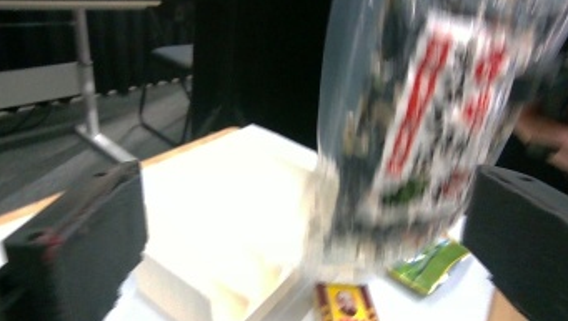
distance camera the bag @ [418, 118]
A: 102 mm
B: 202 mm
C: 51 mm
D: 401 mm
B
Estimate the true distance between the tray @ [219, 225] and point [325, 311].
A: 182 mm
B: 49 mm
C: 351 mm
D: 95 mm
A
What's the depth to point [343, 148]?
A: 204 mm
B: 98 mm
A
